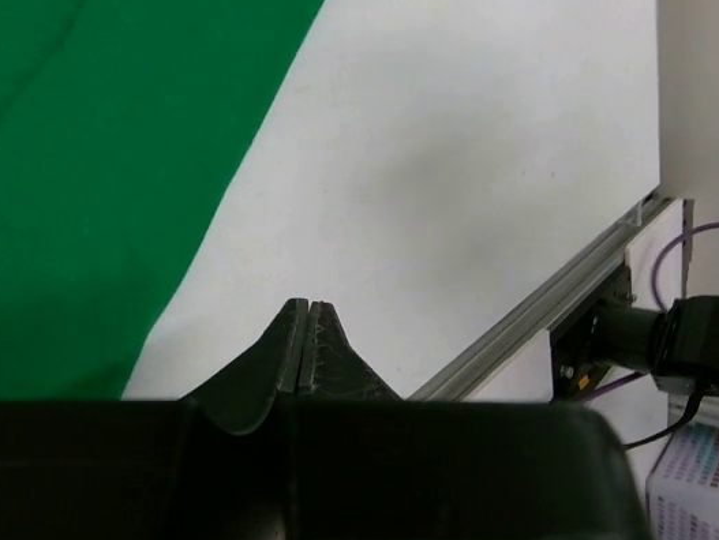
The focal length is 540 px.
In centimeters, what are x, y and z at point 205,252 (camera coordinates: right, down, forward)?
(-6.9, -0.8, 23.7)

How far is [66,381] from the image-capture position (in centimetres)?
19.9

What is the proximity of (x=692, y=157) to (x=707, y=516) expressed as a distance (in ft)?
1.525

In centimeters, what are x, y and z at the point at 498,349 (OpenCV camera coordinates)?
(11.2, 6.4, 44.1)

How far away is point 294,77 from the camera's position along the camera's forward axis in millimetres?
259

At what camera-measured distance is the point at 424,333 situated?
36.5 cm

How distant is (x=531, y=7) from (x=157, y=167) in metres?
0.334

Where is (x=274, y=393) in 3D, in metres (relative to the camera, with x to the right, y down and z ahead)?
(-0.013, 0.019, 0.084)

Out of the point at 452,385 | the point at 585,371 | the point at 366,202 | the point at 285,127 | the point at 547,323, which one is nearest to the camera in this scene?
the point at 285,127

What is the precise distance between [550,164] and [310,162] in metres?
0.271

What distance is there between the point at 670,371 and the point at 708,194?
14.25 inches

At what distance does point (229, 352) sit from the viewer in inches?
9.97

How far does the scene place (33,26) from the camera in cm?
17.5

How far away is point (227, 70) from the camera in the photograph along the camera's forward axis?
23.1 cm

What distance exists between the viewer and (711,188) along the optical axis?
2.353ft

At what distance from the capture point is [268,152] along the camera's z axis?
254mm

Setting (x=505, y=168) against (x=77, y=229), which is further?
(x=505, y=168)

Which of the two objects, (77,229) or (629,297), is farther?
(629,297)

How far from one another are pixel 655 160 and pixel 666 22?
0.165 m

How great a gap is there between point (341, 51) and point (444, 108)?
9.5 cm

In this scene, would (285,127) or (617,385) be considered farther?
(617,385)

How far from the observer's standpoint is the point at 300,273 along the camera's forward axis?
10.97 inches

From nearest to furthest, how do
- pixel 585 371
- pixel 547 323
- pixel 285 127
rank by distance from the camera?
pixel 285 127 → pixel 547 323 → pixel 585 371
